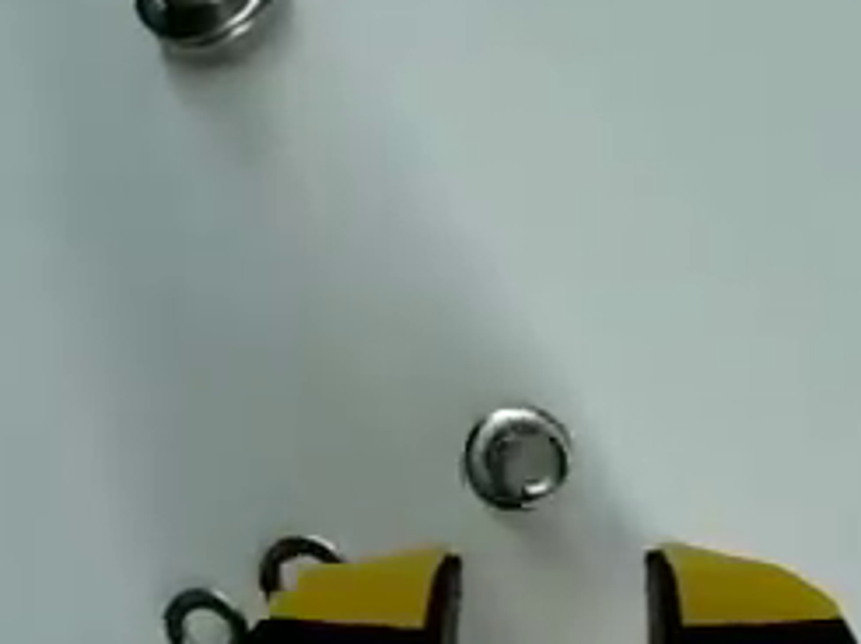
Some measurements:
Q1. the small metal washer near (516, 446), width
A1. approximately 21 mm

Q2. Find the depth of the small metal washer near (516, 446).
A2. approximately 142 mm

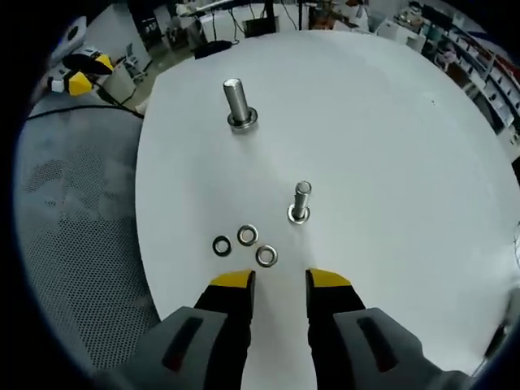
Q3. the small steel washer near (248, 227), width
A3. approximately 19 mm

Q4. Find the depth of the small steel washer near (248, 227).
A4. approximately 154 mm

